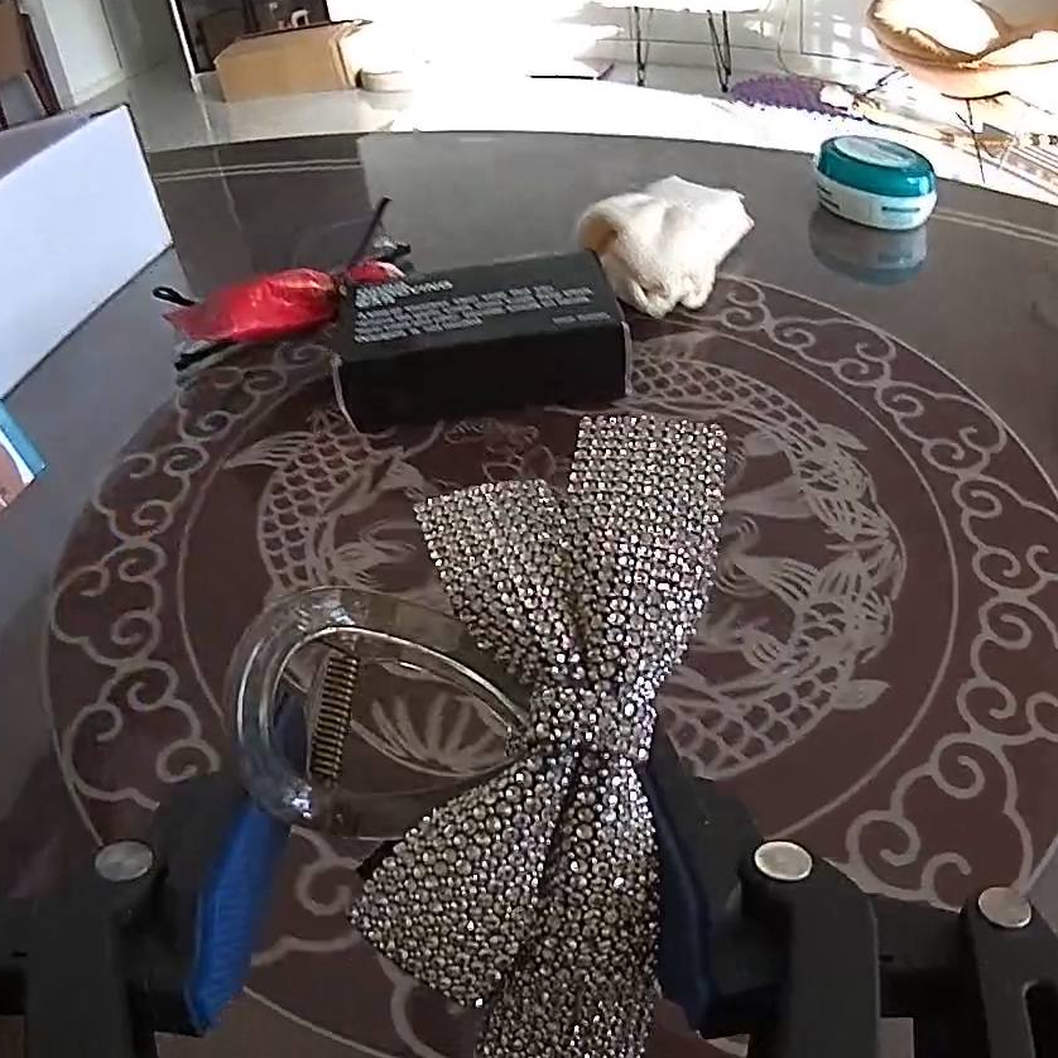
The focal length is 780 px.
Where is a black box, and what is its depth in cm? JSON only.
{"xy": [534, 331], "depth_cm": 25.7}
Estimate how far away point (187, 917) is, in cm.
7.1
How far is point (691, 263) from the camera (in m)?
0.292
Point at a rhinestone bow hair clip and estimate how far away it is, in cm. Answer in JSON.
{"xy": [528, 907], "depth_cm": 9.3}
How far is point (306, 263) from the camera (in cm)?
39.9
